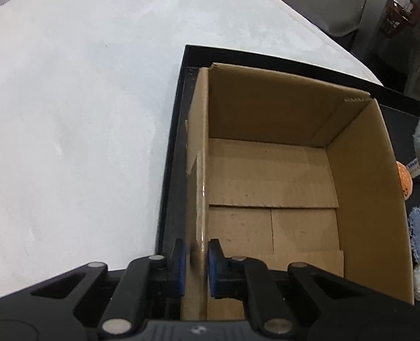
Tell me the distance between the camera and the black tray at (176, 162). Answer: Approximately 26.4 centimeters.
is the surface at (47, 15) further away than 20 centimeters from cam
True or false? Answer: true
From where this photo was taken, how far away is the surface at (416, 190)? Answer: It's 30.1 centimeters away.
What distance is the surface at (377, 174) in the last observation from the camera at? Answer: Approximately 20.0 centimeters.
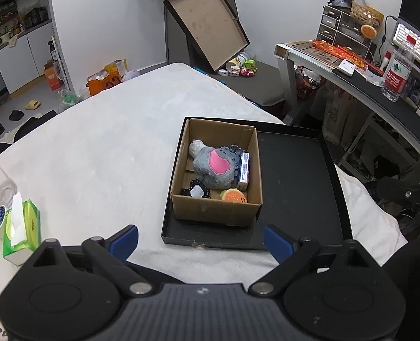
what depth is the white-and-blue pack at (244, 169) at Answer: I'd say 43.2 centimeters.
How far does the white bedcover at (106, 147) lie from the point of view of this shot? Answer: I'd say 53.9 centimeters.
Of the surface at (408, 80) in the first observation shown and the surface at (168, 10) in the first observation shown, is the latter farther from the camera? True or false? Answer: false
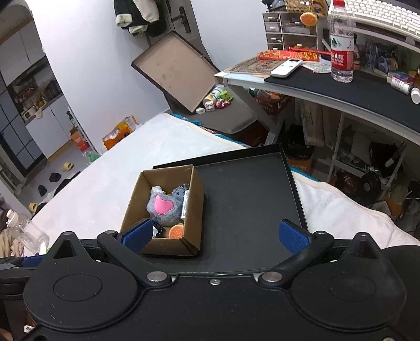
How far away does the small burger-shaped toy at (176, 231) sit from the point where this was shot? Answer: 42.7 centimeters or so.
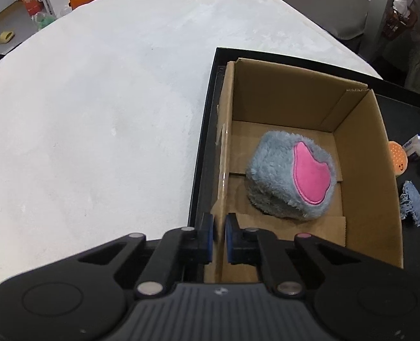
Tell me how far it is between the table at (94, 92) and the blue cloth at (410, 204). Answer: I get 48.4 centimeters.
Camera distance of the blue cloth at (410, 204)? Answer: Roughly 23.3 centimeters from the viewpoint.
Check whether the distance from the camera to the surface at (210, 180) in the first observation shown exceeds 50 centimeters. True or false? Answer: false
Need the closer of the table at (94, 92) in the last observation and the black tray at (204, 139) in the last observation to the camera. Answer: Pretty sure it's the black tray.
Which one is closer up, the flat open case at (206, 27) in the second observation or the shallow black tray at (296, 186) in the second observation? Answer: The shallow black tray.
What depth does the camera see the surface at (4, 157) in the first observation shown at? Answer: I'd say 24.6 centimeters.
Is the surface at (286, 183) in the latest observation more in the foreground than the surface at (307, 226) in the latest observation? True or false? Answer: true
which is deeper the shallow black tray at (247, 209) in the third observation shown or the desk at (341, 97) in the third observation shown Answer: The shallow black tray sits farther back.
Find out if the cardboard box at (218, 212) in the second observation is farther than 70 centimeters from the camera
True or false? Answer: false
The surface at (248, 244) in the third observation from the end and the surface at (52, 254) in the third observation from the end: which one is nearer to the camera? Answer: It's the surface at (52, 254) in the third observation from the end.
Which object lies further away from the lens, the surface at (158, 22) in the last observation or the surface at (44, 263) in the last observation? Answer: My answer is the surface at (158, 22) in the last observation.
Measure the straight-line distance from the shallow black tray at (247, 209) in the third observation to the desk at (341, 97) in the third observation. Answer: Best guess: 34.8 centimeters.
